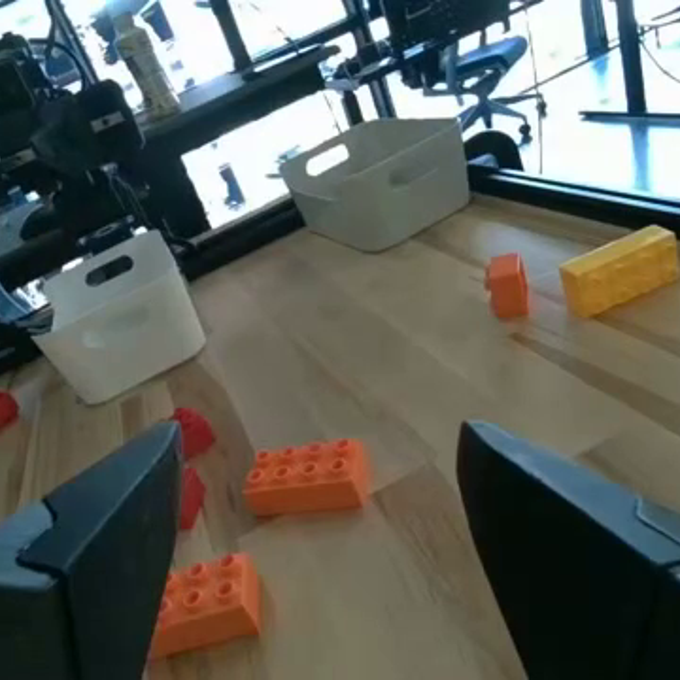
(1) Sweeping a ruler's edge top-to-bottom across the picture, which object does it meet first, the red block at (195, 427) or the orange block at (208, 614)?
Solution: The red block
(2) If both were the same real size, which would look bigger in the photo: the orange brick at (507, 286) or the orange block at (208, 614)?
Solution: The orange block
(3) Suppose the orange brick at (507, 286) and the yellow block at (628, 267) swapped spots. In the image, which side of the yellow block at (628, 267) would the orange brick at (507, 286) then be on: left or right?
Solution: Right
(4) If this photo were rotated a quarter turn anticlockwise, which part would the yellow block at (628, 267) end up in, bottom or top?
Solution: Top
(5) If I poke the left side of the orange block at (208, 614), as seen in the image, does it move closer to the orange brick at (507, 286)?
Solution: Yes
